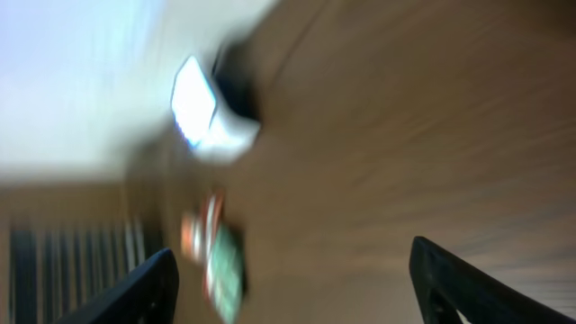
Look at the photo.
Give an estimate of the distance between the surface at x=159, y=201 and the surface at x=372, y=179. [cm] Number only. 62.5
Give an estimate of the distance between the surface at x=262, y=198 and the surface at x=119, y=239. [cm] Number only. 47.1
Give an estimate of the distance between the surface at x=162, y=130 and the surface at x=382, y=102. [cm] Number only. 57.0
